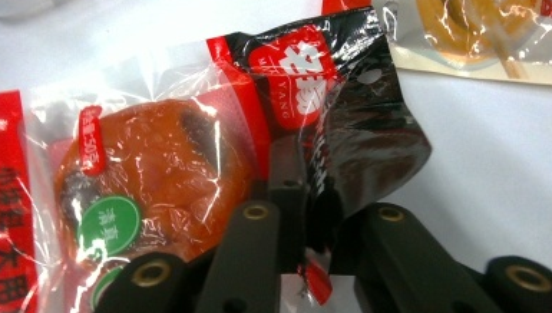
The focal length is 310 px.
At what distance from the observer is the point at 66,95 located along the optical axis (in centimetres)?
13.7

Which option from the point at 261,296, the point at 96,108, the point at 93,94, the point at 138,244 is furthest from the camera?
the point at 93,94

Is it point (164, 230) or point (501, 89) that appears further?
point (501, 89)

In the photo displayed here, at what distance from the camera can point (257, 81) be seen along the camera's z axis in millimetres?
116

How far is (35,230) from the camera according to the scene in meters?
0.098

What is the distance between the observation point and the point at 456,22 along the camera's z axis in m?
0.122

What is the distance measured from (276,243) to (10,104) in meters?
0.122

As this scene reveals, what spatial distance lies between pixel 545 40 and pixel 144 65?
0.165 metres

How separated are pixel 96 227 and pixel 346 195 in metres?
0.070

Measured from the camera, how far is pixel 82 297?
0.088 meters

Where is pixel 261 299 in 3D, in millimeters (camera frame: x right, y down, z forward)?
(-2, 22, 48)

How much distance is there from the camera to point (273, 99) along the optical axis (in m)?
0.113

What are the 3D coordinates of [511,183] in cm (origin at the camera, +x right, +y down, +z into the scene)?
(8.2, 0.9, 10.9)

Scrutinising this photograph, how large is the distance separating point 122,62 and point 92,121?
50 millimetres

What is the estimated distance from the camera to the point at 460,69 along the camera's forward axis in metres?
0.124

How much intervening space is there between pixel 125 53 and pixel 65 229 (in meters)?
0.089

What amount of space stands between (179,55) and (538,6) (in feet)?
0.485

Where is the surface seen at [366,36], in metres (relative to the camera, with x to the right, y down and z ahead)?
(0.033, -0.044, 0.114)

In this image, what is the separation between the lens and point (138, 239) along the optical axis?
87 mm

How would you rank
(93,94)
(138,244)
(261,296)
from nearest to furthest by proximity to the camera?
(261,296) → (138,244) → (93,94)

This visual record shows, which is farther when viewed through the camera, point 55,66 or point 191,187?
point 55,66

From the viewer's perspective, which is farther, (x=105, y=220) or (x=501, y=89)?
(x=501, y=89)

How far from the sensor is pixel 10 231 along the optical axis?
0.318 feet
